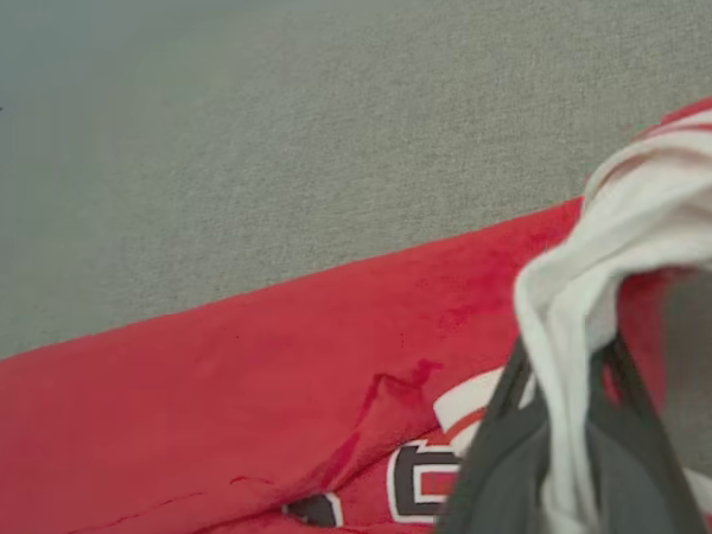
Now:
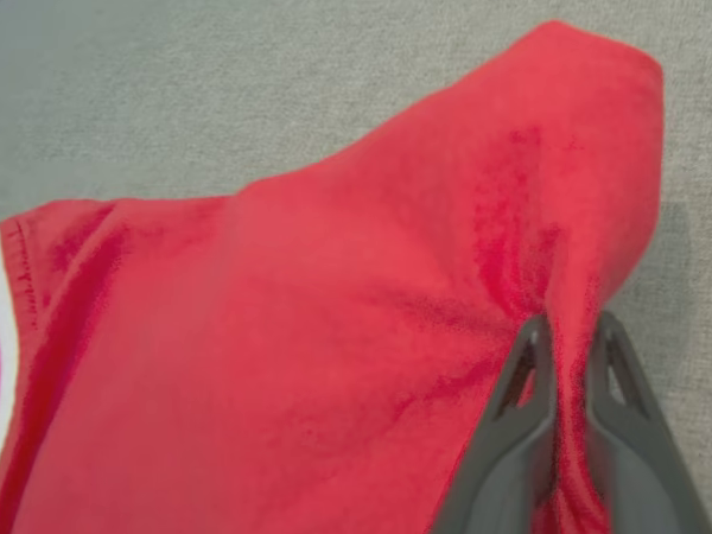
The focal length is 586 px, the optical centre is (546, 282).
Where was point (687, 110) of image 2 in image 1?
[444, 131]
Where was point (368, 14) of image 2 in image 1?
[239, 101]
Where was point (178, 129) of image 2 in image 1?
[111, 215]
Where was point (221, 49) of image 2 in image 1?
[136, 147]
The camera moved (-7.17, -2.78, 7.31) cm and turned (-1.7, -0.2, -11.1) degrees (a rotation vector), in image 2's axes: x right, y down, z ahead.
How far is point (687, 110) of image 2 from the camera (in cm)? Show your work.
In image 1: (444, 131)
Lens distortion: small
With the camera's turn undone = (444, 131) rotated by (1.7, 0.2, 11.1) degrees = (478, 96)
Disparity in x = 478 − 687 = -209 px
Pixels from centre = 478 − 546 = -68 px
Depth = (focal length × move right − pixels from centre × move ahead) ÷ disparity = (586 × (-7.17) − (-68) × 7.31) ÷ (-209) = (-4201.62 − (-497.08)) ÷ (-209) = -3704.54 ÷ (-209) = 17.7 cm
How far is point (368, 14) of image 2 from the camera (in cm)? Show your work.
In image 1: (239, 101)
Lens distortion: small
With the camera's turn undone = (239, 101) rotated by (1.7, 0.2, 11.1) degrees = (281, 26)
Disparity in x = 281 − 368 = -87 px
Pixels from centre = 281 − 546 = -265 px
Depth = (focal length × move right − pixels from centre × move ahead) ÷ disparity = (586 × (-7.17) − (-265) × 7.31) ÷ (-87) = (-4201.62 − (-1937.15)) ÷ (-87) = -2264.47 ÷ (-87) = 26.0 cm
